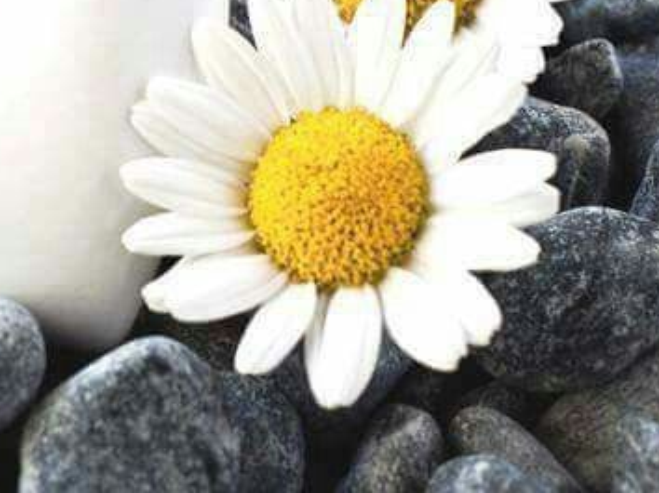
0.05 metres wide hole, the yellow flower center at column 337, row 198 pass or not
True or false? true
Taking depth into account, what's the distance between the yellow flower center at column 337, row 198 and the daisy flower at column 337, row 188? Report lengths in m. Number only. 0.001
